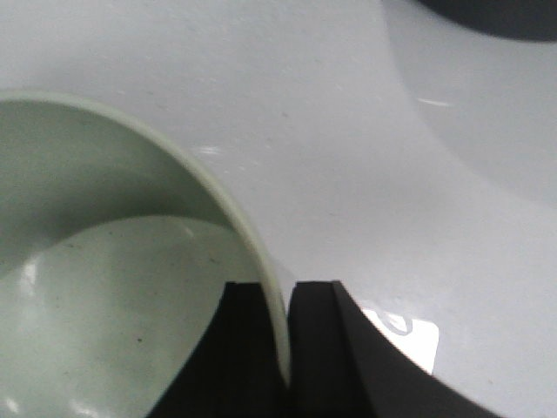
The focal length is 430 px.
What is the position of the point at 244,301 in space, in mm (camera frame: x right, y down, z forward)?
(-8, 25, 105)

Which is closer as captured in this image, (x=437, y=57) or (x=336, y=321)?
(x=336, y=321)

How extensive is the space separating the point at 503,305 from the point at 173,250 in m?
0.139

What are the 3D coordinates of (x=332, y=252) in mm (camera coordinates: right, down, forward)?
(25, 23, 186)

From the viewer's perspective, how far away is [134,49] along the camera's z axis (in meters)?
0.191

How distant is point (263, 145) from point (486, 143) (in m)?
0.093

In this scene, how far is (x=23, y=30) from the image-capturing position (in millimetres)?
195

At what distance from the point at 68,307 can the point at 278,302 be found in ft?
0.329

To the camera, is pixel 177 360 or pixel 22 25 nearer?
pixel 177 360

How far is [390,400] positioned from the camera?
6.9 cm

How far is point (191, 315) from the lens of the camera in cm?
17.0

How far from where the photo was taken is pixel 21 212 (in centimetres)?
15.1

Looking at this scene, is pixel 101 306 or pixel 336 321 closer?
pixel 336 321

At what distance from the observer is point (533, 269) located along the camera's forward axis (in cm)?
17.9

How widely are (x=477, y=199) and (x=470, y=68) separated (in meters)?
0.054

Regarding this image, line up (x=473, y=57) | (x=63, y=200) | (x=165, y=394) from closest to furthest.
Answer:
(x=165, y=394), (x=63, y=200), (x=473, y=57)

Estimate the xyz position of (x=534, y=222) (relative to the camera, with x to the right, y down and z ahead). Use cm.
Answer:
(10.7, 1.0, 17.8)

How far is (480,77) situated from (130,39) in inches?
5.91

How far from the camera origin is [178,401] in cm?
7.3

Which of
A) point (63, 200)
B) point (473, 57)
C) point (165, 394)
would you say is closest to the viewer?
point (165, 394)

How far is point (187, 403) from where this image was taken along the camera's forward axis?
7.2cm

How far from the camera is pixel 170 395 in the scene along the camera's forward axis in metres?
0.075

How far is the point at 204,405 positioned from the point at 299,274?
0.119m
